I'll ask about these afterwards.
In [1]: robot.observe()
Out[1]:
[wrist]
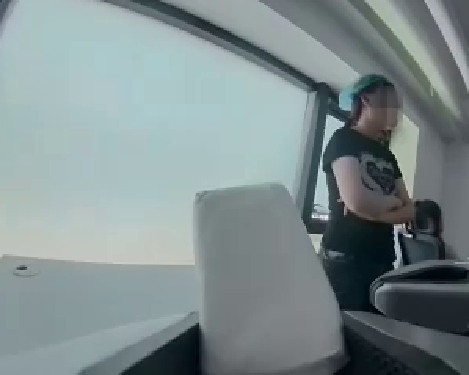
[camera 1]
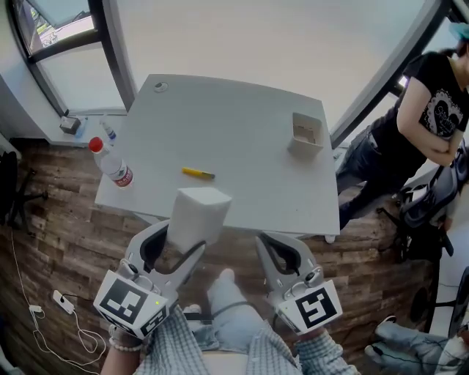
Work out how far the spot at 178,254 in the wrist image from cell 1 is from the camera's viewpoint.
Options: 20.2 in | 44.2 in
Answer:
44.2 in
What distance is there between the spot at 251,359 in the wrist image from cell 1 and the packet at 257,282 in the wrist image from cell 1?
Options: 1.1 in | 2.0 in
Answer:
1.1 in
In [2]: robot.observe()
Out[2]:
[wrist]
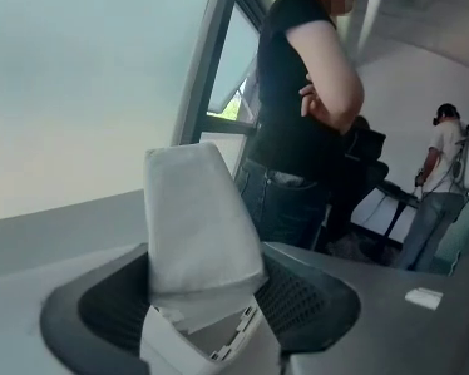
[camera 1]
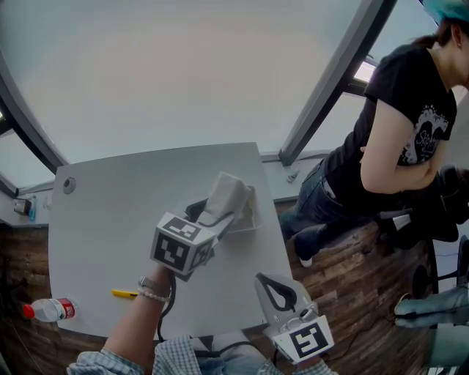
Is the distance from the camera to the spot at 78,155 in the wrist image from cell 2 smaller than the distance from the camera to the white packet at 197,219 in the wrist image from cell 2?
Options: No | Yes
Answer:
No
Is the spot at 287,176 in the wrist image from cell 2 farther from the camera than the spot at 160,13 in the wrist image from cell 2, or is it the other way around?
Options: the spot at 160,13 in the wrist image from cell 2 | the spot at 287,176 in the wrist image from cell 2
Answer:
the spot at 160,13 in the wrist image from cell 2
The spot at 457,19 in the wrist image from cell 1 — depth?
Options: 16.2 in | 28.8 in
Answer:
28.8 in
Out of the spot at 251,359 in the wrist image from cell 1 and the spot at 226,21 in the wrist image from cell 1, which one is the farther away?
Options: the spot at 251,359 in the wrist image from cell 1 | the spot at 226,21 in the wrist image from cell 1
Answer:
the spot at 226,21 in the wrist image from cell 1
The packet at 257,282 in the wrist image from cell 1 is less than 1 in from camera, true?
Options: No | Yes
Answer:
No
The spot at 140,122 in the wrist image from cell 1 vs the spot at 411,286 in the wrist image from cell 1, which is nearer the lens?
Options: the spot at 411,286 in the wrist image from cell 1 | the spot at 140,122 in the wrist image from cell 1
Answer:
the spot at 411,286 in the wrist image from cell 1
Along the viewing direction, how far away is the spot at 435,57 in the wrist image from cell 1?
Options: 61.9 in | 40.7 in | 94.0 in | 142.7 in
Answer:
40.7 in
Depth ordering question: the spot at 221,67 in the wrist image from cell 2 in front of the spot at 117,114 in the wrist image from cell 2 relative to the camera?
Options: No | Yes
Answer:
No
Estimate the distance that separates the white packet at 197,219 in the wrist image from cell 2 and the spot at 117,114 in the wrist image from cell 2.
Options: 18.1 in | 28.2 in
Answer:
28.2 in
